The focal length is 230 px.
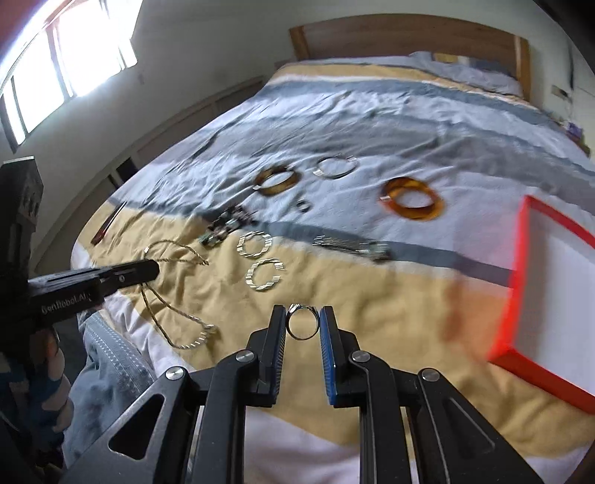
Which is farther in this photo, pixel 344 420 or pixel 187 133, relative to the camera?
pixel 187 133

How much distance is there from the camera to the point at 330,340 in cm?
8.4

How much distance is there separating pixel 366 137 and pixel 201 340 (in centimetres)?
43.0

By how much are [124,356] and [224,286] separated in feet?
0.51

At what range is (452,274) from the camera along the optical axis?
0.600 ft

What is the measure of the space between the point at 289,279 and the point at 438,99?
32.35 inches

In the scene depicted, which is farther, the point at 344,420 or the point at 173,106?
the point at 173,106

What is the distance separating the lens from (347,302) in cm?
19.3

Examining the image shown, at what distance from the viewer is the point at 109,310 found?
251 mm

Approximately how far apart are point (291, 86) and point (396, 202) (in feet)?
3.76

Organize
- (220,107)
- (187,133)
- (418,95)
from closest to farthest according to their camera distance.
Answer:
(418,95) < (187,133) < (220,107)

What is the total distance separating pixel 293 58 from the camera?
56.11 inches

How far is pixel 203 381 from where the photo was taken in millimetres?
62

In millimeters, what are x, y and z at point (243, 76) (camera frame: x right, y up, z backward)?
(-518, 1548, -1518)

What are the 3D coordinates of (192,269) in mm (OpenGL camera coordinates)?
(-137, -20, -261)

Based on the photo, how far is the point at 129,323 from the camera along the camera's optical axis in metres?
0.24

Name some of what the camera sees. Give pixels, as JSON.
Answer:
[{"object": "metal link band", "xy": [354, 245]}, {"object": "amber bangle", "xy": [412, 199]}, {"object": "thin silver bangle", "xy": [336, 168]}, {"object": "red-rimmed white tray", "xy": [516, 268]}, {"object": "brown bangle", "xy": [276, 180]}, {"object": "dark beaded bracelet", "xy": [224, 228]}]

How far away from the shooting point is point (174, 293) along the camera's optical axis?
24.4 cm
